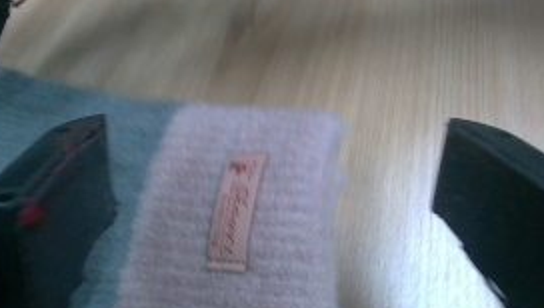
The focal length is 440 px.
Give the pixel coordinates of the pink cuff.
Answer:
(241, 227)

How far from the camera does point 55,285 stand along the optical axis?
0.237ft

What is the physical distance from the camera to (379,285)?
0.441 feet

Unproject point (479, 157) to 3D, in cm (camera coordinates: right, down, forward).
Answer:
(4.0, 0.0, 8.7)

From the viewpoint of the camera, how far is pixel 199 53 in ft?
0.615

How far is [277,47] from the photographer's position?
18.8 cm

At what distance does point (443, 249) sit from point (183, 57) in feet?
0.410

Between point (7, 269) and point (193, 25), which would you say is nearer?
point (7, 269)

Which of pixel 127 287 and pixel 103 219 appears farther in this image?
pixel 127 287

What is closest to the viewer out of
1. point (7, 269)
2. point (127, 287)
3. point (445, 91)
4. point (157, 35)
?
point (7, 269)

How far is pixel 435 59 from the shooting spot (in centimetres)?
18.2

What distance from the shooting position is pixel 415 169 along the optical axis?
155 mm

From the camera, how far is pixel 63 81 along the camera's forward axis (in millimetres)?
181

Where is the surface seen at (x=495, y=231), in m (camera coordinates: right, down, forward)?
(0.041, 0.014, 0.084)

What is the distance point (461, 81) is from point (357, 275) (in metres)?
0.090

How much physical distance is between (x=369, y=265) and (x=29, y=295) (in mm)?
99

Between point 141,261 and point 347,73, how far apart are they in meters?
0.108

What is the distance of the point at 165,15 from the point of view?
0.661 ft
